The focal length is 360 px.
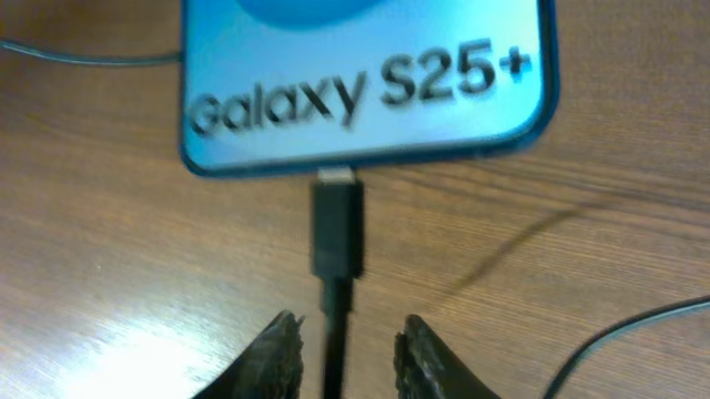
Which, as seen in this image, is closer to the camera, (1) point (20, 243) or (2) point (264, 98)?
(2) point (264, 98)

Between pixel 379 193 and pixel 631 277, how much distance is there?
0.171 m

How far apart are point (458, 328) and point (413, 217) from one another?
83 mm

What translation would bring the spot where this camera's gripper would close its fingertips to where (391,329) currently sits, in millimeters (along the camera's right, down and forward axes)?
(28, 58, 161)

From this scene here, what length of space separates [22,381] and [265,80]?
465 mm

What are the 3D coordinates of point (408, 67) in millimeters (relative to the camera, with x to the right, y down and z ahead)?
(10, -23, 62)

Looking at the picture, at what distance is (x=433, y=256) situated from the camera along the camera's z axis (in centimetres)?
25.9

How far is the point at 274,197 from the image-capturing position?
0.313 metres

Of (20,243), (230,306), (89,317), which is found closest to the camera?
(230,306)

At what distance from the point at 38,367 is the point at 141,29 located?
0.383 meters

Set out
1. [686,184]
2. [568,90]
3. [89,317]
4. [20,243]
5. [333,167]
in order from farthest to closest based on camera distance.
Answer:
[20,243]
[89,317]
[568,90]
[686,184]
[333,167]

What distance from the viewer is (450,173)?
0.883 feet

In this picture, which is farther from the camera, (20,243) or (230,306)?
(20,243)

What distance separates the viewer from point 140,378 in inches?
12.30

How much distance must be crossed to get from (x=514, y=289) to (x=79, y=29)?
1.956 ft

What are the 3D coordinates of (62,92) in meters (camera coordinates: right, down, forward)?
(-0.365, -0.134, 0.450)

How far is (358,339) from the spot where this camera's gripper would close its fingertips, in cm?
17.9

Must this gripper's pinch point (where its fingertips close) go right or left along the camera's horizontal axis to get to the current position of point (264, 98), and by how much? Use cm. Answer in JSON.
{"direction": "left", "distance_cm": 1.7}

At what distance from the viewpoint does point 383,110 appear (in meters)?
0.063

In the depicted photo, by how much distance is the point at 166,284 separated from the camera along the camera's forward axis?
32.8cm

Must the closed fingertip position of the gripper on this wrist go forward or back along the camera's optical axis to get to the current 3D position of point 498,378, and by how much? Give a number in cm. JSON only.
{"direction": "forward", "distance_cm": 13.3}

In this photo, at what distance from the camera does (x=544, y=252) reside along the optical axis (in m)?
0.237

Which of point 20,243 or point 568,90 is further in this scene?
point 20,243

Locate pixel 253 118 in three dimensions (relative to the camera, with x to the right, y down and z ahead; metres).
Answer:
(-0.020, -0.016, 0.073)

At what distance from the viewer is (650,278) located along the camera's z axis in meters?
0.215

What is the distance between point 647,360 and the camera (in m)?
0.207

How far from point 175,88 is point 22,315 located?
0.289 meters
